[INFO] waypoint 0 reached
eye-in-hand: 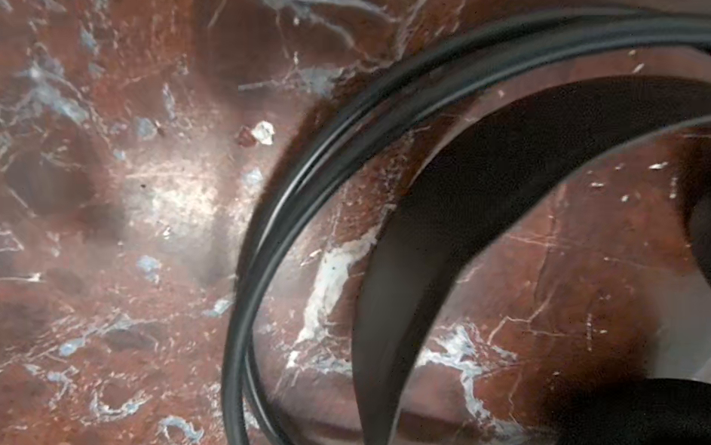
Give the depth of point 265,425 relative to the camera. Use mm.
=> Looking through the camera, point 265,425 is about 174 millimetres away.
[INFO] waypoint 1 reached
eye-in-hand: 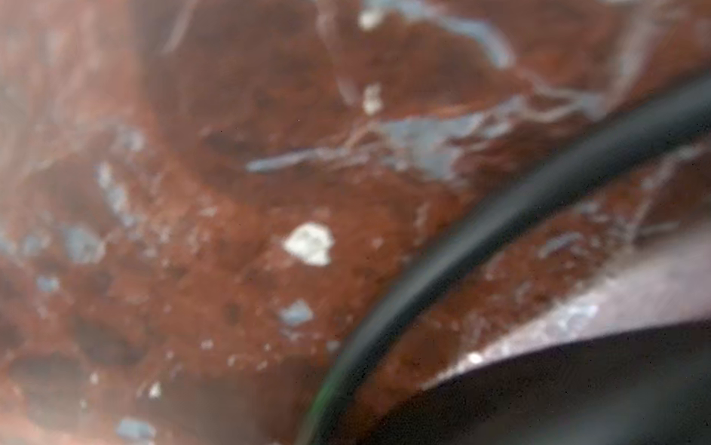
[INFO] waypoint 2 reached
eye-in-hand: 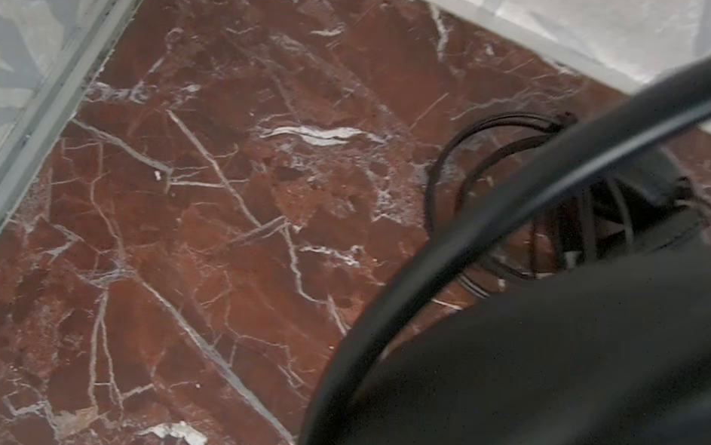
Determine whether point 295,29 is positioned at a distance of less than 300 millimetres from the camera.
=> No
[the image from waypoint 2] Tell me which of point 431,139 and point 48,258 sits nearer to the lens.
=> Between point 431,139 and point 48,258, the lens is nearest to point 48,258.
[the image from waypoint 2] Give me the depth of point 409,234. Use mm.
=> The camera depth at point 409,234 is 491 millimetres.
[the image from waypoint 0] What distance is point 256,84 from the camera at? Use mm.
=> The camera depth at point 256,84 is 124 millimetres.
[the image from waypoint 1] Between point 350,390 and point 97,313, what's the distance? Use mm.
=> The actual distance between point 350,390 and point 97,313 is close to 39 millimetres.
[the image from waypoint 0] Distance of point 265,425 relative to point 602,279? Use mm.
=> A string stretched from point 602,279 to point 265,425 would measure 130 millimetres.
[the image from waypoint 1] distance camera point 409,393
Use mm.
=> From where the picture was taken, point 409,393 is about 83 millimetres away.
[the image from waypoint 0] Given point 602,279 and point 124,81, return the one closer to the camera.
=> Looking at point 602,279 and point 124,81, the camera sits closer to point 124,81.
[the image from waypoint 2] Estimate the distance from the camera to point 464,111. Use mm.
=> From where the picture was taken, point 464,111 is about 536 millimetres away.
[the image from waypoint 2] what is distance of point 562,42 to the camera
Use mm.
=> Point 562,42 lies at roughly 585 millimetres from the camera.
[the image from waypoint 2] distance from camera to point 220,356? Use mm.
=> The distance from the camera to point 220,356 is 431 millimetres.
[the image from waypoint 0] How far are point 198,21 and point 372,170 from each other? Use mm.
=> The real-world distance between point 198,21 and point 372,170 is approximately 59 millimetres.
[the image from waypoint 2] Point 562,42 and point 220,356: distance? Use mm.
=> distance from point 562,42 to point 220,356 is roughly 481 millimetres
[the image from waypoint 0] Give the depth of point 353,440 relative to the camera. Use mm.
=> Point 353,440 is at a depth of 197 millimetres.
